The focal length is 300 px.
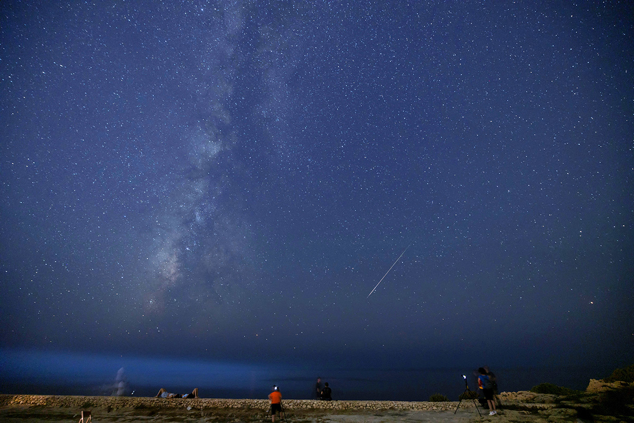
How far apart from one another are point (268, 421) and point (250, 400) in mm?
2963

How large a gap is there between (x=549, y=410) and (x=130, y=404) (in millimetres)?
20123

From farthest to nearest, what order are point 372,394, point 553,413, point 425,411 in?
1. point 372,394
2. point 425,411
3. point 553,413

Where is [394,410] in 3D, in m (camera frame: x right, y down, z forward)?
(3.83, 9.83, 14.80)

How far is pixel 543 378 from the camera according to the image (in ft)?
251

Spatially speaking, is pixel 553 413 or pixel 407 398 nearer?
pixel 553 413

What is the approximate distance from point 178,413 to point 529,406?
55.2 feet

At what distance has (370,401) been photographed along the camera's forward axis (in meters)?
15.7

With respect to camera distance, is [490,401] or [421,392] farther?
[421,392]

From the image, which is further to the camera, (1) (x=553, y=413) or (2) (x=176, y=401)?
(2) (x=176, y=401)

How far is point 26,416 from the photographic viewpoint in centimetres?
1448

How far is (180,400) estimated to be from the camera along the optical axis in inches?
634

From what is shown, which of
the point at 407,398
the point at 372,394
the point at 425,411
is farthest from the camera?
the point at 372,394

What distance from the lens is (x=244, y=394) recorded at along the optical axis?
2948 inches

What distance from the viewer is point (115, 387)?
18.6 metres

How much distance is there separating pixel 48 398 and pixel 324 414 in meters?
15.1

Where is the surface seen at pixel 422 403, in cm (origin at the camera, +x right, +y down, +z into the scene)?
(540, 985, 1535)

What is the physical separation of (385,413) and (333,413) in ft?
8.25

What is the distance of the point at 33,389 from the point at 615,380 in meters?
87.9

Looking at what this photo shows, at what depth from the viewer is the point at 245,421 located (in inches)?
536

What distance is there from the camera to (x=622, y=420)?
10.7 metres

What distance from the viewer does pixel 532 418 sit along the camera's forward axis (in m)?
11.6

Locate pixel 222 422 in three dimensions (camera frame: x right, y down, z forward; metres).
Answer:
(-4.26, 9.54, 13.54)
